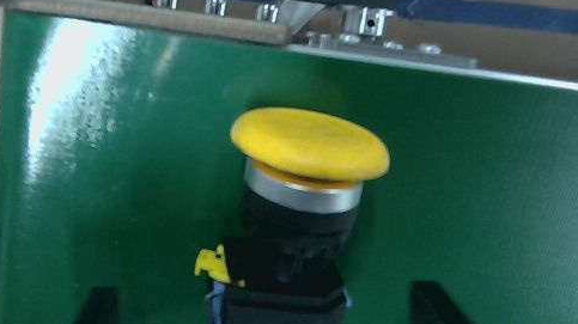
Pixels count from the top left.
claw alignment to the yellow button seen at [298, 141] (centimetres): right by 0.8 and up by 5.1
